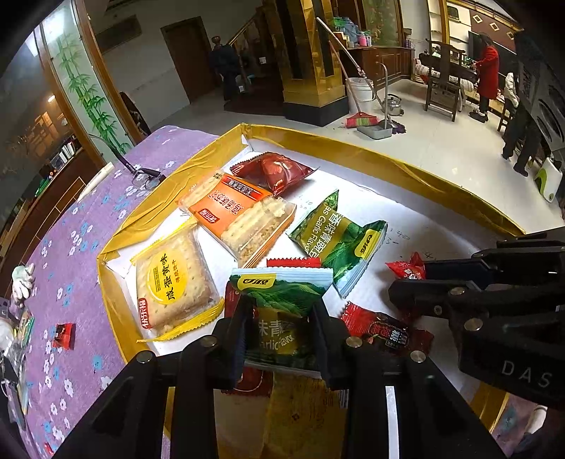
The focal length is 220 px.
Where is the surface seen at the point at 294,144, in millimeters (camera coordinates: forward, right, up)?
(204, 15, 101)

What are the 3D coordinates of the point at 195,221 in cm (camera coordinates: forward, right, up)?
(19.4, -8.0, 2.1)

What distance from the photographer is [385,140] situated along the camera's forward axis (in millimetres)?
1504

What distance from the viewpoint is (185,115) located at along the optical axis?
3.079 m

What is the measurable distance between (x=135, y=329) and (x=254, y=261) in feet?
0.387

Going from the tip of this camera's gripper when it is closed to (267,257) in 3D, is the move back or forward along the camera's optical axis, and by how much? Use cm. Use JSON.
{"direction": "forward", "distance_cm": 3.6}

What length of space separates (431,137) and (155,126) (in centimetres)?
433.8

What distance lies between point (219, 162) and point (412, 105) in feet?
9.591

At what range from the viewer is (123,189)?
329 mm

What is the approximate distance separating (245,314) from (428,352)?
114 mm

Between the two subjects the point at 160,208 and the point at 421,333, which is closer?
the point at 421,333

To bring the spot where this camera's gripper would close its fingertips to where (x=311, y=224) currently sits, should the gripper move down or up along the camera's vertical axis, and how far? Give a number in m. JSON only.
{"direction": "up", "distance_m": 0.048}

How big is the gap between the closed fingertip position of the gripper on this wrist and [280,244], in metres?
0.052

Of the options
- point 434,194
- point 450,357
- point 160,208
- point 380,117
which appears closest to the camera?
point 450,357

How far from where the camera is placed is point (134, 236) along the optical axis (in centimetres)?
19.5

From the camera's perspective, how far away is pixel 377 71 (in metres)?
1.857

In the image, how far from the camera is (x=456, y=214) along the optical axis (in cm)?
12.3

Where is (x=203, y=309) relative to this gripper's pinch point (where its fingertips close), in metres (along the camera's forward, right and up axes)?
(0.016, -0.055, -0.013)

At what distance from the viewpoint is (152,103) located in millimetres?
3043

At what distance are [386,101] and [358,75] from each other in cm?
46.7

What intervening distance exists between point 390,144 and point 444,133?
79.8 cm

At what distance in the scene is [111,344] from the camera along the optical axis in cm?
15.4

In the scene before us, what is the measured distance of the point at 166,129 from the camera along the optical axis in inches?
18.53

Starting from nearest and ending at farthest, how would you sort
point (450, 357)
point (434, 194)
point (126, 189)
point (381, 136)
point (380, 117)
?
point (450, 357) < point (434, 194) < point (126, 189) < point (381, 136) < point (380, 117)

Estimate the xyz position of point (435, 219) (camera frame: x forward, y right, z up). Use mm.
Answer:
(143, 128, 20)

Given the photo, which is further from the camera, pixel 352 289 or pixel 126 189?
pixel 126 189

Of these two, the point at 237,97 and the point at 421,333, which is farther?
the point at 237,97
